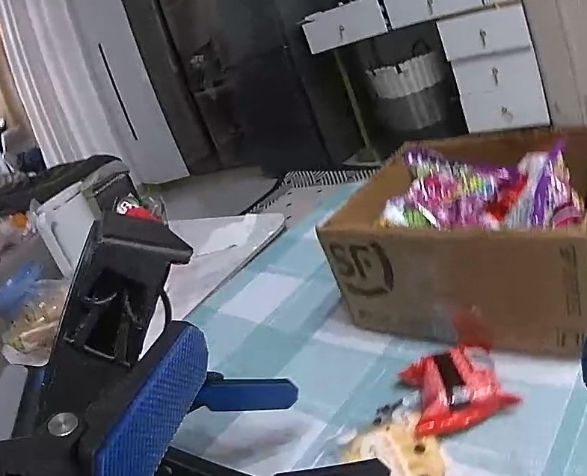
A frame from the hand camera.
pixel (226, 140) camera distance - 9.5 feet
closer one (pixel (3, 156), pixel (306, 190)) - pixel (306, 190)
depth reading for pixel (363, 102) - 7.2 feet
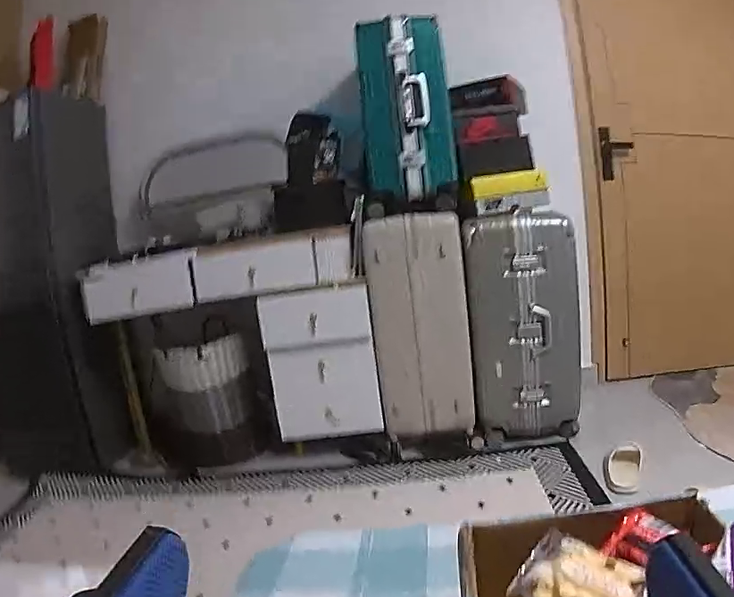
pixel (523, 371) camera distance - 6.0 feet
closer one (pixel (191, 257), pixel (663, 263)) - pixel (191, 257)
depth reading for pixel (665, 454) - 5.6 feet
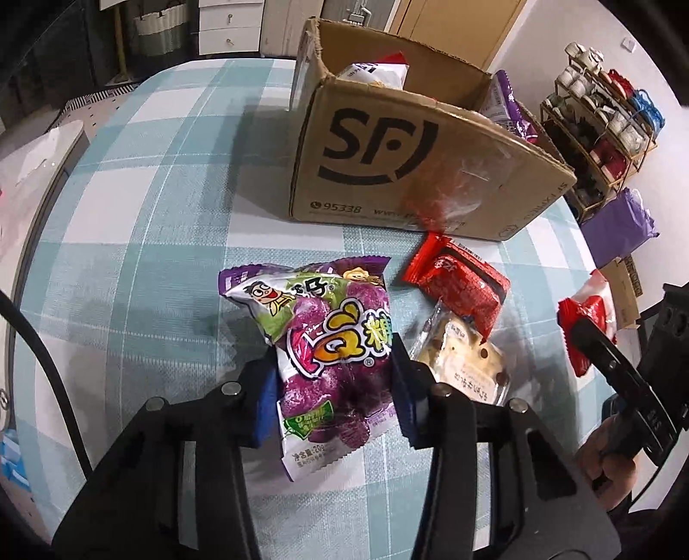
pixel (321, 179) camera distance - 0.5 feet
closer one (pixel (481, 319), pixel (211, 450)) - pixel (211, 450)
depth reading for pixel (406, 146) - 0.4 feet
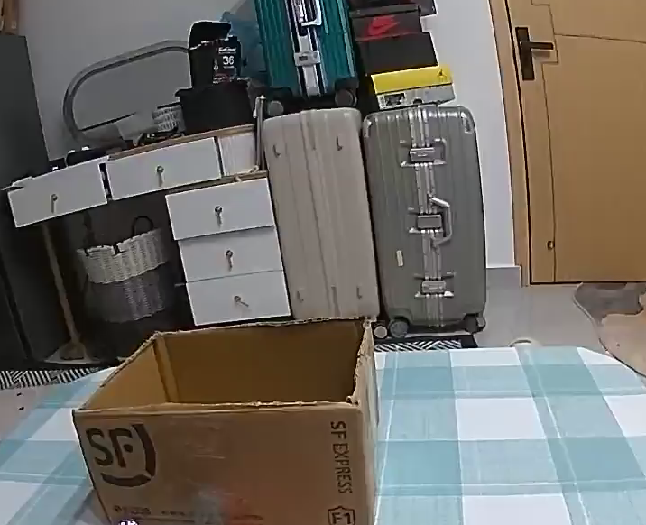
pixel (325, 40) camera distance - 5.8 feet
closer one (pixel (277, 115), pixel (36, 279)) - pixel (277, 115)
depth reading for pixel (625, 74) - 7.4 feet
